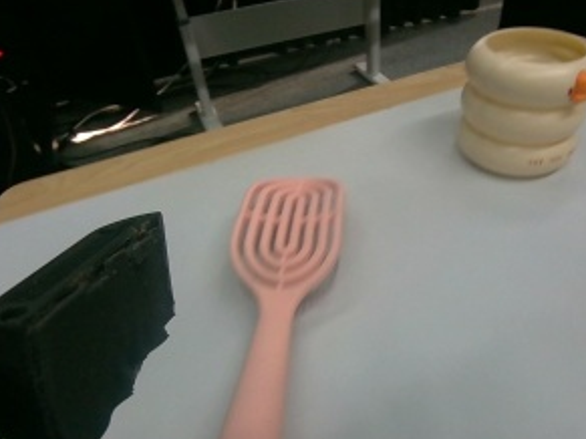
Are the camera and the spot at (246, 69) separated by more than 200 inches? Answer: no
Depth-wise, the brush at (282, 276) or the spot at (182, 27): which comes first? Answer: brush at (282, 276)
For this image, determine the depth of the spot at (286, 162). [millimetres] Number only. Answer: 418
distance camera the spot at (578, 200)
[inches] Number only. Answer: 12.9
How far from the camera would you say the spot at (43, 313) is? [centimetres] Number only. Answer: 6.3
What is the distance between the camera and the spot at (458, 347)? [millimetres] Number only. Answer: 249
